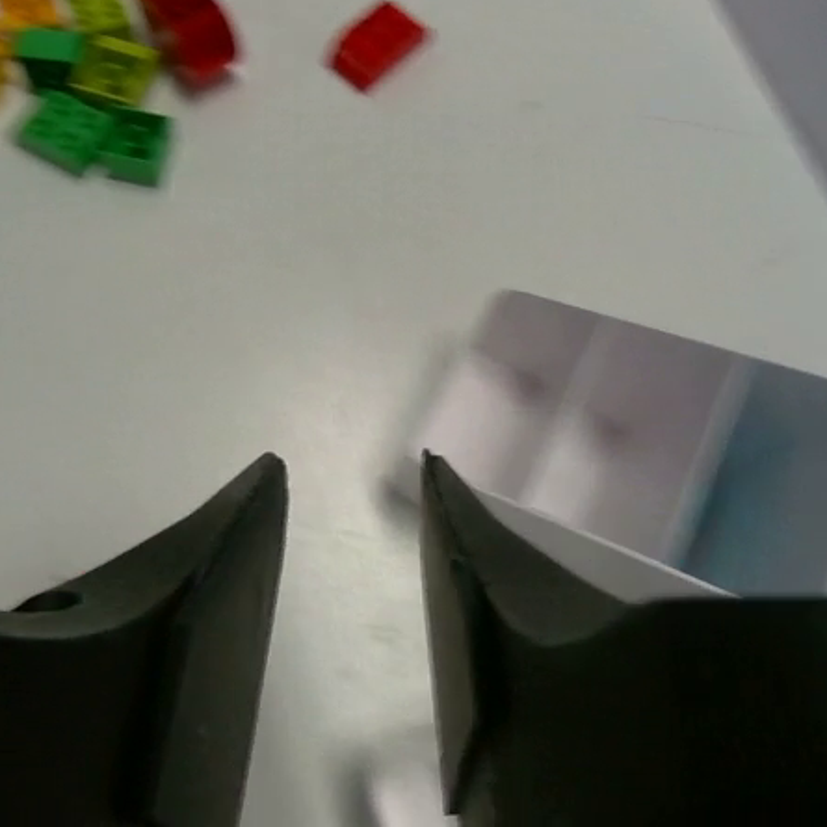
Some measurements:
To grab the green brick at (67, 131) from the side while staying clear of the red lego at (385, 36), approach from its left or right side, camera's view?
Left.
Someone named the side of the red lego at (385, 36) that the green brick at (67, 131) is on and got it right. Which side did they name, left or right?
Left.
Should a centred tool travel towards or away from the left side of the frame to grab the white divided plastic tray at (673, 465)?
Away from.
